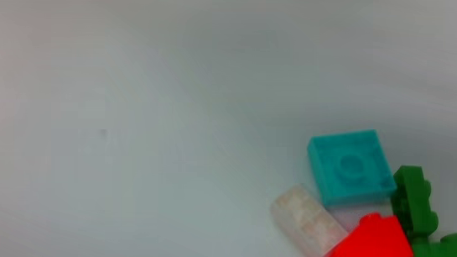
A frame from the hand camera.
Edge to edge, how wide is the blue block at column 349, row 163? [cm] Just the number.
3
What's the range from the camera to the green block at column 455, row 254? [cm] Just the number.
21
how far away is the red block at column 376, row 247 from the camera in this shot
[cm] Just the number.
21
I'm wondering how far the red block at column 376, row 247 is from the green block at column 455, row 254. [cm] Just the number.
3
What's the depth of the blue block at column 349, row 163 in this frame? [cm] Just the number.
23
